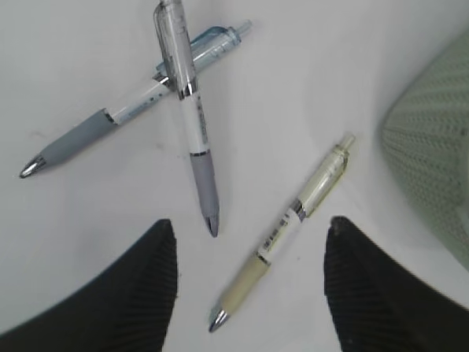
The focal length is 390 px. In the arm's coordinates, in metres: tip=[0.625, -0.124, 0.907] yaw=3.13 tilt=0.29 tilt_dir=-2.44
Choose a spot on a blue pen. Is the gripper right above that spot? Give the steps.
Blue pen: pixel (130, 104)
Where the gripper would land: (206, 150)
Error right in the picture ≈ -0.039 m
Error up in the picture ≈ 0.026 m
Picture right, in the arm's axes = (cos(yaw), sin(yaw)) = (cos(3.13), sin(3.13)) = (-1.000, 0.012)
Picture up, in the arm's axes = (-sin(yaw), cos(yaw)) = (-0.012, -1.000)
Move = error right × picture right + error up × picture up = -0.039 × (-1.000, 0.012) + 0.026 × (-0.012, -1.000) = (0.039, -0.026) m
New position = tip + move = (0.625, -0.124) + (0.039, -0.026) = (0.664, -0.150) m
Length of the move = √(0.039² + (-0.026)²) = 0.047 m
Lined up (within 0.02 m)? 0.047 ≥ 0.02, so no
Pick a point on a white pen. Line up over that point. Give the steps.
White pen: pixel (187, 108)
Where the gripper would land: (206, 150)
Error right in the picture ≈ -0.009 m
Error up in the picture ≈ 0.024 m
Picture right, in the arm's axes = (cos(yaw), sin(yaw)) = (cos(3.13), sin(3.13)) = (-1.000, 0.012)
Picture up, in the arm's axes = (-sin(yaw), cos(yaw)) = (-0.012, -1.000)
Move = error right × picture right + error up × picture up = -0.009 × (-1.000, 0.012) + 0.024 × (-0.012, -1.000) = (0.009, -0.024) m
New position = tip + move = (0.625, -0.124) + (0.009, -0.024) = (0.634, -0.148) m
Length of the move = √(0.009² + (-0.024)²) = 0.026 m
Lined up to begin with (within 0.02 m)? 0.026 ≥ 0.02, so no
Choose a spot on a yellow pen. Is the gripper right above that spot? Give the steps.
Yellow pen: pixel (287, 226)
Where the gripper would land: (206, 150)
Error right in the picture ≈ 0.050 m
Error up in the picture ≈ -0.051 m
Picture right, in the arm's axes = (cos(yaw), sin(yaw)) = (cos(3.13), sin(3.13)) = (-1.000, 0.012)
Picture up, in the arm's axes = (-sin(yaw), cos(yaw)) = (-0.012, -1.000)
Move = error right × picture right + error up × picture up = 0.050 × (-1.000, 0.012) + (-0.051) × (-0.012, -1.000) = (-0.049, 0.052) m
New position = tip + move = (0.625, -0.124) + (-0.049, 0.052) = (0.576, -0.072) m
Length of the move = √((-0.049)² + 0.052²) = 0.071 m
Lined up (within 0.02 m)? 0.071 ≥ 0.02, so no
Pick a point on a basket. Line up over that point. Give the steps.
Basket: pixel (448, 164)
Where the gripper would land: (206, 150)
Error right in the picture ≈ 0.102 m
Error up in the picture ≈ 0.005 m, ignoring height (the point only appears below the landing spot because of the viewpoint)
Picture right, in the arm's axes = (cos(yaw), sin(yaw)) = (cos(3.13), sin(3.13)) = (-1.000, 0.012)
Picture up, in the arm's axes = (-sin(yaw), cos(yaw)) = (-0.012, -1.000)
Move = error right × picture right + error up × picture up = 0.102 × (-1.000, 0.012) + 0.005 × (-0.012, -1.000) = (-0.102, -0.004) m
New position = tip + move = (0.625, -0.124) + (-0.102, -0.004) = (0.523, -0.128) m
Length of the move = √((-0.102)² + (-0.004)²) = 0.102 m
Lined up to begin with (within 0.02 m)? 0.102 ≥ 0.02, so no
